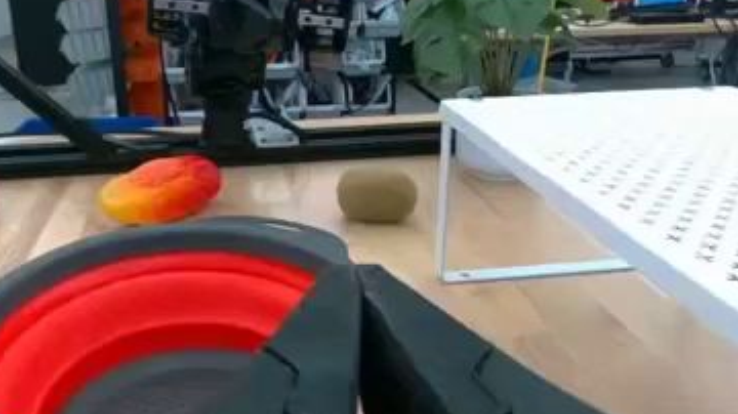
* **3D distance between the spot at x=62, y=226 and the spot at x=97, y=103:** 242.8cm
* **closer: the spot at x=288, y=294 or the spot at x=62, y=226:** The spot at x=288, y=294
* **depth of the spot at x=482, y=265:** 53.8cm
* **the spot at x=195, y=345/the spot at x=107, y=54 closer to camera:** The spot at x=195, y=345
